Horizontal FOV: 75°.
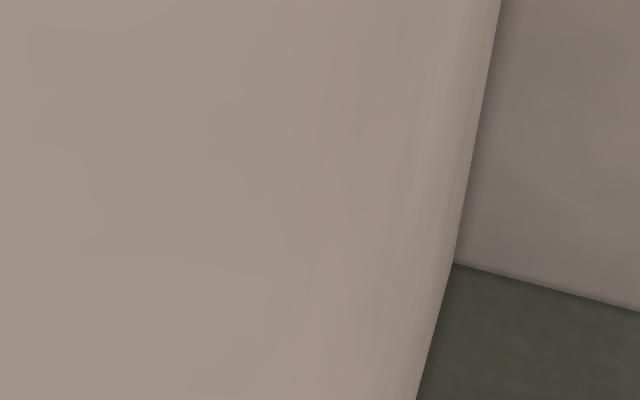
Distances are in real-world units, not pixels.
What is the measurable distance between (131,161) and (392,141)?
18.0 cm

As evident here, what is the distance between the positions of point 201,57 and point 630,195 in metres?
1.18

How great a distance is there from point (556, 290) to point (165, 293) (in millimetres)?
1497

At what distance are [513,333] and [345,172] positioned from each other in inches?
50.98

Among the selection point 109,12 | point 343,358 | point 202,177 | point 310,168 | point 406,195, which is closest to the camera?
point 109,12

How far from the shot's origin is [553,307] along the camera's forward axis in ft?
4.24

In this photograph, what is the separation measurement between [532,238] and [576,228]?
0.399 feet

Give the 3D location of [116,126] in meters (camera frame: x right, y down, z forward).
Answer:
(-0.031, -0.011, 0.064)

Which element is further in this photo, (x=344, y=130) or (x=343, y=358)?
(x=343, y=358)

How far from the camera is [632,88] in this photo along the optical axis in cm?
81.3

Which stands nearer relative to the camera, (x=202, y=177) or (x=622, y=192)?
(x=202, y=177)

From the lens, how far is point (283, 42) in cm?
10.3

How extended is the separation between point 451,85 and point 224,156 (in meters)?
0.36

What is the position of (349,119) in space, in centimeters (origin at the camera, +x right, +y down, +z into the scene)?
(1.1, -3.1, 15.9)

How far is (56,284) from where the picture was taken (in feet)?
0.20

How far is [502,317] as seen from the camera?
1291 millimetres

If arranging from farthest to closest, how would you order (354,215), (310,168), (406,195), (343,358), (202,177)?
1. (406,195)
2. (343,358)
3. (354,215)
4. (310,168)
5. (202,177)

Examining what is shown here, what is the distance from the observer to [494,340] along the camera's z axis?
4.092 feet

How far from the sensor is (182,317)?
0.09 meters

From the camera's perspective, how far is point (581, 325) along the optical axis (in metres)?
1.24

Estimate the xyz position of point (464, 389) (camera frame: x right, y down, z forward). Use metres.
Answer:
(0.405, 0.531, 1.167)

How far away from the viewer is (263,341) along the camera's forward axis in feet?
0.43

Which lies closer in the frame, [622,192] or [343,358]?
[343,358]
